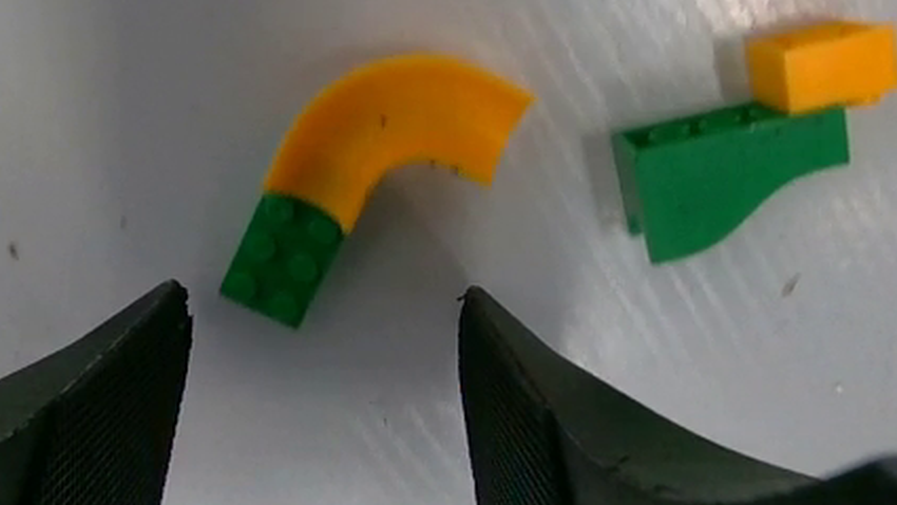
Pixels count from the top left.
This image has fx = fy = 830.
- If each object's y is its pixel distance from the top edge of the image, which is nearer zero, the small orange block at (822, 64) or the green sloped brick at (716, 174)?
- the small orange block
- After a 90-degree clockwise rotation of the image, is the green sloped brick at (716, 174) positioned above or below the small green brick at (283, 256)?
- below
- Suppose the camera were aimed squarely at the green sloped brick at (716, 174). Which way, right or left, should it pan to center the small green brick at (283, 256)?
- left
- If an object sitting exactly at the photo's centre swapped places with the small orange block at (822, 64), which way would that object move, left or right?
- right
